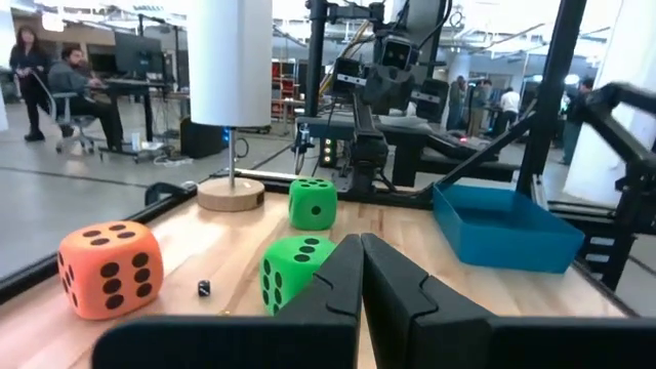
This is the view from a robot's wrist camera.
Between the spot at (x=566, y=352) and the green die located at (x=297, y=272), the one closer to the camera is the spot at (x=566, y=352).
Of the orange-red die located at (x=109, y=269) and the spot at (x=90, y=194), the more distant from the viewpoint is the spot at (x=90, y=194).
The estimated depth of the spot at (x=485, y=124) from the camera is four hundred thirty-three centimetres.
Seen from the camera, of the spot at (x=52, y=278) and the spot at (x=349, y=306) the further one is the spot at (x=52, y=278).
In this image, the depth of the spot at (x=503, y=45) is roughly four hundred thirty-six centimetres.
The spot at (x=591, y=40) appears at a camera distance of four hundred thirty-one centimetres.
